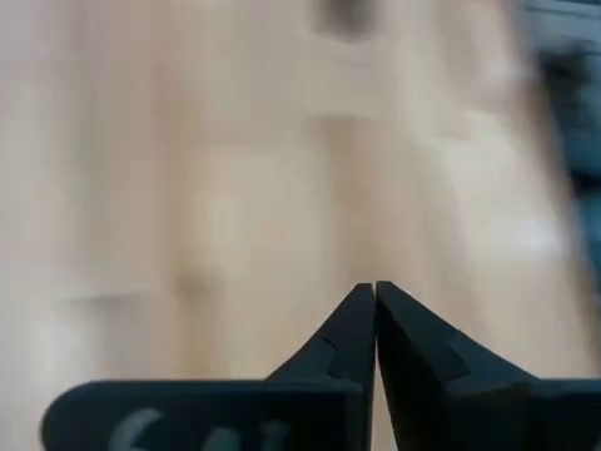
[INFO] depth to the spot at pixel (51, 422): 38 millimeters
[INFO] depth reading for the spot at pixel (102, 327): 252 millimeters
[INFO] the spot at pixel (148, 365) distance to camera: 254 millimeters
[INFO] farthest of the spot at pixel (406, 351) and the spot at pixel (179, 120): the spot at pixel (179, 120)
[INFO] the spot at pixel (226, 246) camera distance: 279 millimeters
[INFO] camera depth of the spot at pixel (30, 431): 233 millimeters
